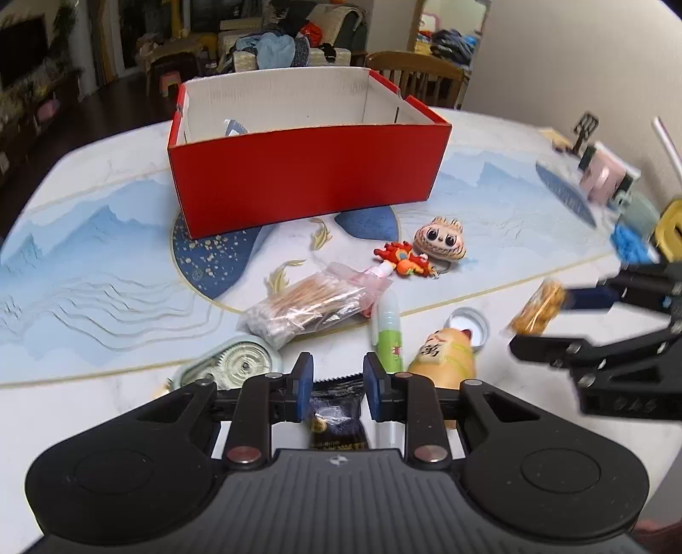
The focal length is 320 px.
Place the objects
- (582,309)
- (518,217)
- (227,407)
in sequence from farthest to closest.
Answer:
(518,217) > (582,309) > (227,407)

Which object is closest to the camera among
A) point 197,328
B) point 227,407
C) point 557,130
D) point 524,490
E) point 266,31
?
point 524,490

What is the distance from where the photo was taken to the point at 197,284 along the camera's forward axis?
267mm

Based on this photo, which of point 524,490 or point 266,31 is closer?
point 524,490

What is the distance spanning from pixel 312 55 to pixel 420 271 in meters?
1.782

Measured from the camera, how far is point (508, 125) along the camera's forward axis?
64.1 centimetres

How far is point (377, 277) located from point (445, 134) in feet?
0.580

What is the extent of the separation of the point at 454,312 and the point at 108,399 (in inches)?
11.75

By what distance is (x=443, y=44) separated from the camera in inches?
103.41

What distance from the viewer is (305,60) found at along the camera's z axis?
1461 mm

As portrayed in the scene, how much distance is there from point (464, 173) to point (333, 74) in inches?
9.63

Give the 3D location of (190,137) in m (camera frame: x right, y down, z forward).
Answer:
(-0.209, -0.209, 0.387)

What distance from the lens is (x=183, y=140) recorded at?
0.273 meters

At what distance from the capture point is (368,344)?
24.8 cm

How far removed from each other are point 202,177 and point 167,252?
0.090 metres

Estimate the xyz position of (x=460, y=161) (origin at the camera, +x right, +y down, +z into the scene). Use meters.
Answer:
(0.198, -0.197, 0.459)

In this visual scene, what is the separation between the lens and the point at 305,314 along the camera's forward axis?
0.711 ft

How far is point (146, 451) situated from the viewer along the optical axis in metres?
0.053

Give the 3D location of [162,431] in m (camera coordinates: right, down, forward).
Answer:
(-0.041, 0.035, 0.061)

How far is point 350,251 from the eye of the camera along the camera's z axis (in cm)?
31.0

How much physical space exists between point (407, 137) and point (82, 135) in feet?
10.013

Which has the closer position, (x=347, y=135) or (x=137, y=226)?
(x=347, y=135)

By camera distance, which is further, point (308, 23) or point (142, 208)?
point (308, 23)
